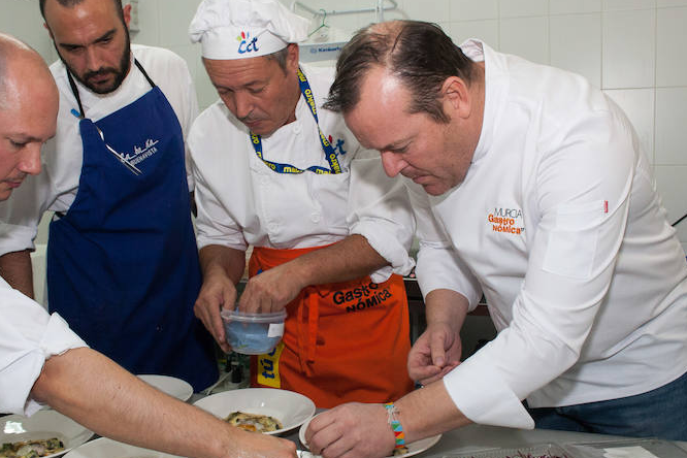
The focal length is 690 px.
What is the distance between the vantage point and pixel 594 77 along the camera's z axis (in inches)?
134

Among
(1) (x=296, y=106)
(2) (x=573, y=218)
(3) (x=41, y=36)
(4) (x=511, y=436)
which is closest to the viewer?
(2) (x=573, y=218)

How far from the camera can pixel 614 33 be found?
3359 mm

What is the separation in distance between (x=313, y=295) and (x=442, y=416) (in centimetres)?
80

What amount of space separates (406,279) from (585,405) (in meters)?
1.60

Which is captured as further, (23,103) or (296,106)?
(296,106)

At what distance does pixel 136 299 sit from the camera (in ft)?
7.21

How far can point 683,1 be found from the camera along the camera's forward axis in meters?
3.27

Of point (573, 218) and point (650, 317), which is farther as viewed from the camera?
point (650, 317)

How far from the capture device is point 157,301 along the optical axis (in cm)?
224

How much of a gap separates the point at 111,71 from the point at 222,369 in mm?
1790

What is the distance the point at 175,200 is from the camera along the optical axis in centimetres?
226

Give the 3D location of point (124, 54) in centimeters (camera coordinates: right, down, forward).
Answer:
(-68, -54, 212)

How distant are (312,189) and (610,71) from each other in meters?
2.04

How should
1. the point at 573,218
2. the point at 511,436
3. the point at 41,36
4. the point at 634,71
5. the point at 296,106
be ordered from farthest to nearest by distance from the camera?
the point at 41,36 > the point at 634,71 > the point at 296,106 > the point at 511,436 > the point at 573,218

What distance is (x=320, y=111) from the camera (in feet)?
6.64

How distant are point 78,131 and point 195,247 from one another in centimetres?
54

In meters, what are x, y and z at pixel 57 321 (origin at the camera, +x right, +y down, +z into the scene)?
(-0.51, 0.16, 1.20)

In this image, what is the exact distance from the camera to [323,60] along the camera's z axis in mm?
3308

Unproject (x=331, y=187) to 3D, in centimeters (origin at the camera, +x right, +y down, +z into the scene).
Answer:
(-4, -12, 203)

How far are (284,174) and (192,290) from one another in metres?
0.59

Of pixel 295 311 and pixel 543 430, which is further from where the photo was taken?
pixel 295 311

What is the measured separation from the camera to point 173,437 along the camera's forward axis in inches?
48.2
